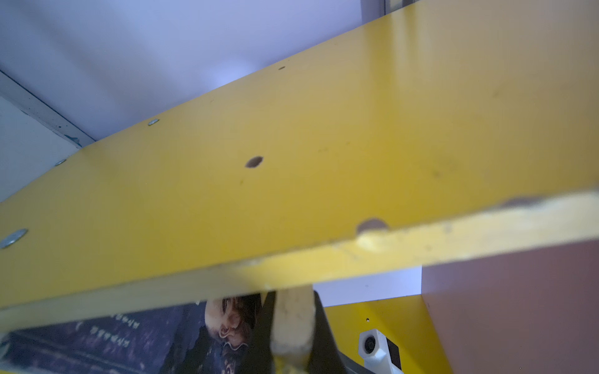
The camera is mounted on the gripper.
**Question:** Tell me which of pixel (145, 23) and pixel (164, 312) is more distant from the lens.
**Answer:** Pixel (145, 23)

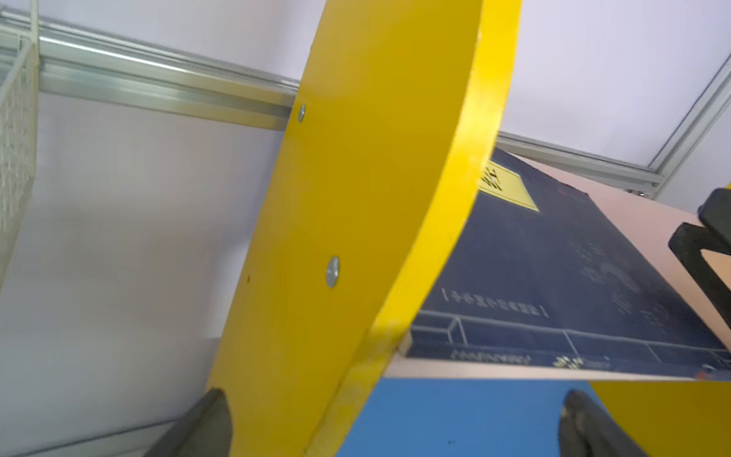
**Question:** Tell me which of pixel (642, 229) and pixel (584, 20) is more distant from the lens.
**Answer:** Pixel (584, 20)

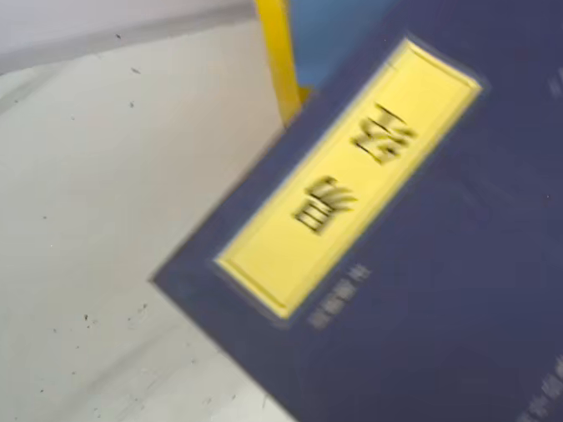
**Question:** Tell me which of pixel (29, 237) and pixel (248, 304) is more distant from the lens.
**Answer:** Pixel (29, 237)

